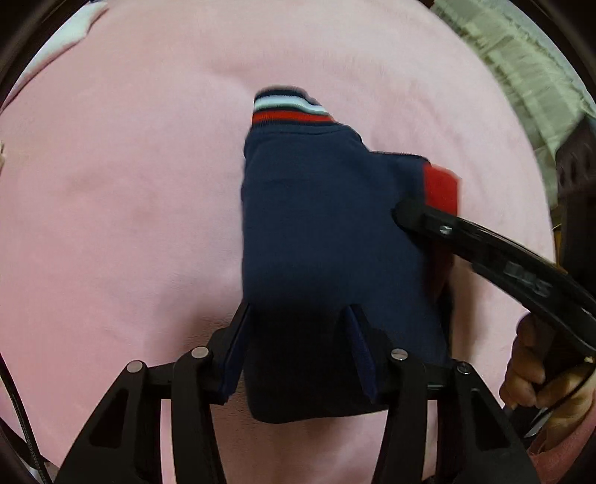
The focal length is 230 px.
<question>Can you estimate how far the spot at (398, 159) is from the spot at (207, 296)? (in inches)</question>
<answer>6.4 inches.</answer>
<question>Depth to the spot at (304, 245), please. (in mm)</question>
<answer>126 millimetres.</answer>
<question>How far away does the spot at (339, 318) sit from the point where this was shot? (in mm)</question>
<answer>119 millimetres.</answer>
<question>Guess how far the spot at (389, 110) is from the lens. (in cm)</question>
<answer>19.7 centimetres.</answer>
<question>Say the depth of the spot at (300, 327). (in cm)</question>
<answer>11.8 centimetres.</answer>
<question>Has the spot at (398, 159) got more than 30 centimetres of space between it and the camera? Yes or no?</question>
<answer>No.</answer>
